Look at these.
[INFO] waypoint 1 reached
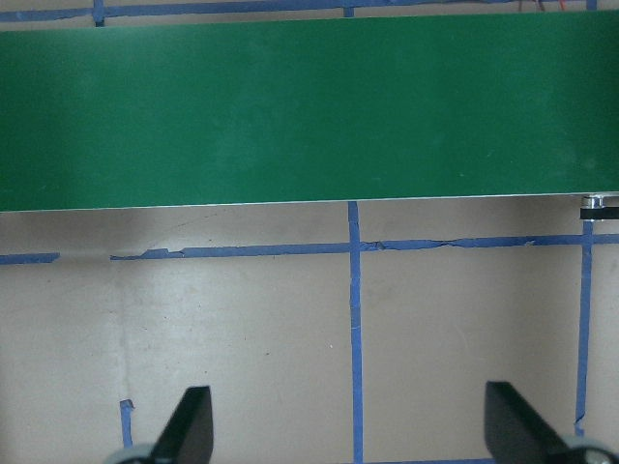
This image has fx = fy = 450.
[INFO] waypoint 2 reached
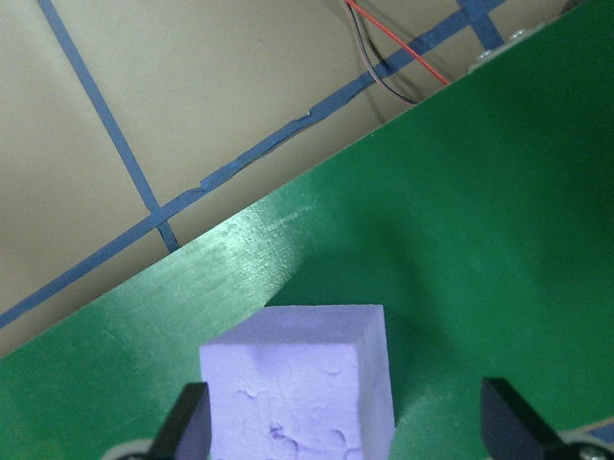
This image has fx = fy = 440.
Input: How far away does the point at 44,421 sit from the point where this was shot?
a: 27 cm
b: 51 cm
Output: a
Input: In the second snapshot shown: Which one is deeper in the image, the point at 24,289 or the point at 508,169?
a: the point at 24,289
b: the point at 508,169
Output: a
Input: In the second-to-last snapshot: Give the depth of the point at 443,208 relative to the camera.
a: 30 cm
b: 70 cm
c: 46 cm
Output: c
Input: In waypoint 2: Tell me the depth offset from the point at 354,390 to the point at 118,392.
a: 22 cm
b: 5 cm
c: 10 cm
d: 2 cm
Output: c
